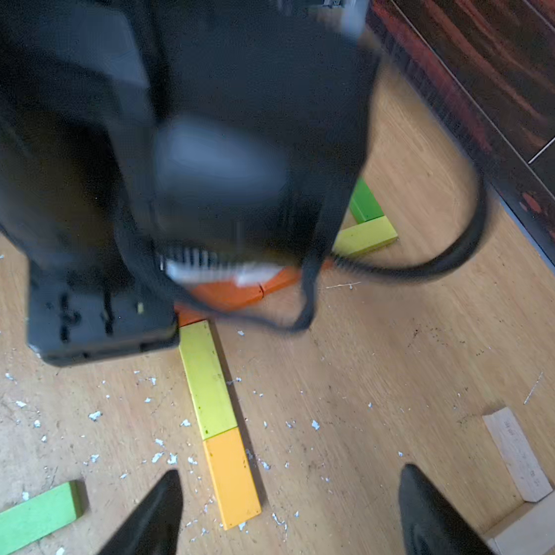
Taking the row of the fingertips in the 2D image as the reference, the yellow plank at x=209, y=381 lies above it.
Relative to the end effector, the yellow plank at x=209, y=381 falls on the left.
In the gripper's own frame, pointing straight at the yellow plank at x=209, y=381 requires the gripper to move down.
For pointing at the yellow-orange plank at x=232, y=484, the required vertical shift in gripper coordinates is down.
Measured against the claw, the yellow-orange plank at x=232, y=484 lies left.
